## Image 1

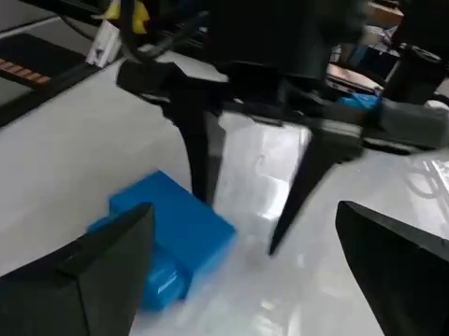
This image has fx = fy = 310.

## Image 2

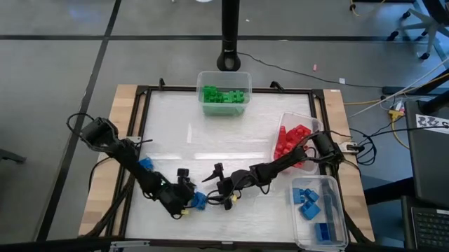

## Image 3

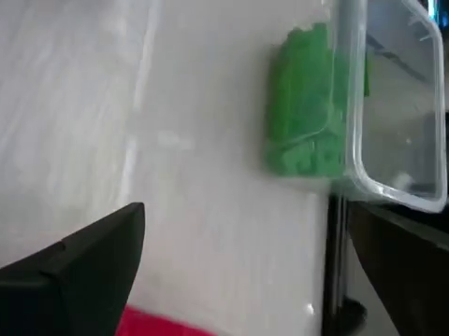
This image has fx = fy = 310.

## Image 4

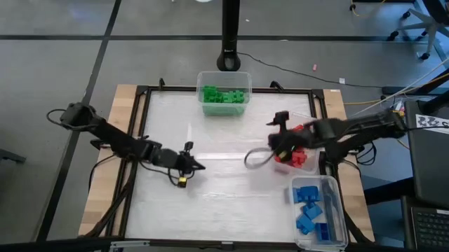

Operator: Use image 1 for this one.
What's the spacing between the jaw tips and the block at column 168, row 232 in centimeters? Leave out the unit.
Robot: 5.4
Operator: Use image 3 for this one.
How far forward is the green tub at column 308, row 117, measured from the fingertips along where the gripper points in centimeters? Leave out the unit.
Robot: 26.4
